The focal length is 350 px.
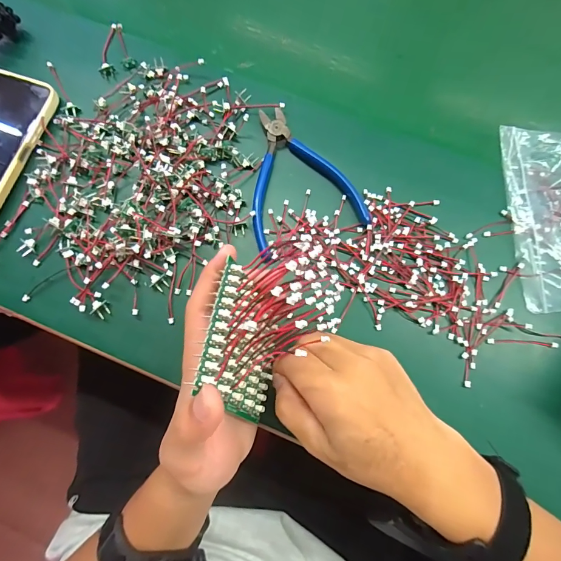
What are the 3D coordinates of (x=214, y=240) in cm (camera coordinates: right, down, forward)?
(-5.9, -3.6, 31.6)

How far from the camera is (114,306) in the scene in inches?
11.99

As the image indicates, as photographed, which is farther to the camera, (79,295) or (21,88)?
(21,88)

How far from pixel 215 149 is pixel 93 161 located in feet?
0.373

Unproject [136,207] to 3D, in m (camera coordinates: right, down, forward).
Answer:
(-0.126, -0.064, 0.309)

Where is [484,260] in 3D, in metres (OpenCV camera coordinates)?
(0.182, -0.018, 0.315)

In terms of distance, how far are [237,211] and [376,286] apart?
0.141 meters

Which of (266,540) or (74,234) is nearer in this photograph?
(74,234)

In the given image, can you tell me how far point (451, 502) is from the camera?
0.649 feet

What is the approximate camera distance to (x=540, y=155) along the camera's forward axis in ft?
1.092

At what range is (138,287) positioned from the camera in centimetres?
30.8

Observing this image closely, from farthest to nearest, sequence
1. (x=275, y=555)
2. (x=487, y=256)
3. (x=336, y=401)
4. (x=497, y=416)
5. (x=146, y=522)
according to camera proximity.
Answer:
(x=275, y=555) → (x=487, y=256) → (x=497, y=416) → (x=146, y=522) → (x=336, y=401)

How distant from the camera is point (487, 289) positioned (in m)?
0.310

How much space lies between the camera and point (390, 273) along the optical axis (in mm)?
310

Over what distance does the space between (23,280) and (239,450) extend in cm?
23.6

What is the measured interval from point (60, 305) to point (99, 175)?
124mm

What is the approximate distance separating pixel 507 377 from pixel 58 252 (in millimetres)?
399

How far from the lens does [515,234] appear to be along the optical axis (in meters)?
0.316

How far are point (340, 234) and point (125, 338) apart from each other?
210mm

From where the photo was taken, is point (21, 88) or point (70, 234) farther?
point (21, 88)

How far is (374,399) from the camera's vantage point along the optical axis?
203 mm

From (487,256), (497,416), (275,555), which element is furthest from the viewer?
(275,555)

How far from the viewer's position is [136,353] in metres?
0.307
